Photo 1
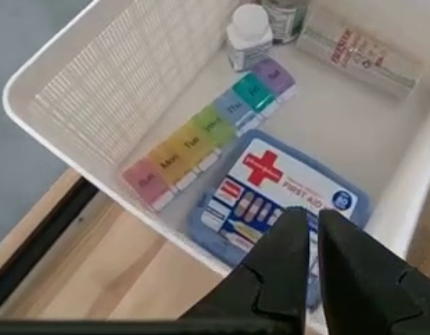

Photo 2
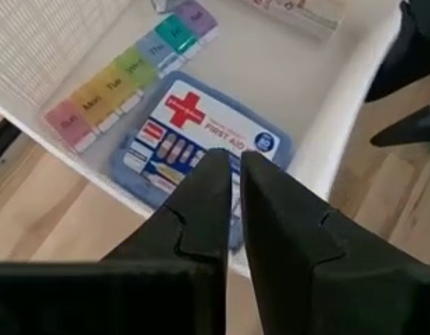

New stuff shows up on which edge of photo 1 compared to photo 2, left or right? left
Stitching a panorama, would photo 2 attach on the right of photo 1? yes
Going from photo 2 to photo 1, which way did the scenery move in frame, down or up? down
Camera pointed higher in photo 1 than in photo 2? yes
